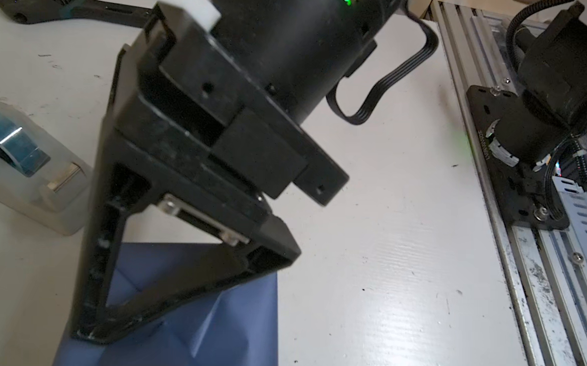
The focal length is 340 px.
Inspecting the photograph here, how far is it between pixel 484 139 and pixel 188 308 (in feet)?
1.293

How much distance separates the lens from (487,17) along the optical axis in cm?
58.4

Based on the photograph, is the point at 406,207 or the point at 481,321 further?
the point at 406,207

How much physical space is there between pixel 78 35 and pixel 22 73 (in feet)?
0.258

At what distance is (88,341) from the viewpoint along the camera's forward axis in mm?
117

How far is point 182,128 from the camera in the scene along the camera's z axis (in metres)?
0.085

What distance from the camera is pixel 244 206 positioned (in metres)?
0.099

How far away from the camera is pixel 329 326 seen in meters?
0.267

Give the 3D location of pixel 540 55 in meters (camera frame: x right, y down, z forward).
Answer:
(0.225, -0.108, 0.310)

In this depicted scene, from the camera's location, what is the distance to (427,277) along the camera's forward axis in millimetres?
302

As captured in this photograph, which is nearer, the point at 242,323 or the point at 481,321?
the point at 242,323

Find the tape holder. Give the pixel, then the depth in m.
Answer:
(18,165), 0.263 m

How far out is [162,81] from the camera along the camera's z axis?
88 mm

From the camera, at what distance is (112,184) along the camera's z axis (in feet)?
0.289

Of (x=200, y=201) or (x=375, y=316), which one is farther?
(x=375, y=316)

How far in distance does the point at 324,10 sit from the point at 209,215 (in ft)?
0.219

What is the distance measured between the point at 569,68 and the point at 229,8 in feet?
1.065

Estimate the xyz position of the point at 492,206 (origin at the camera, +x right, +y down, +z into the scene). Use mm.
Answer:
(212, 25, 356)
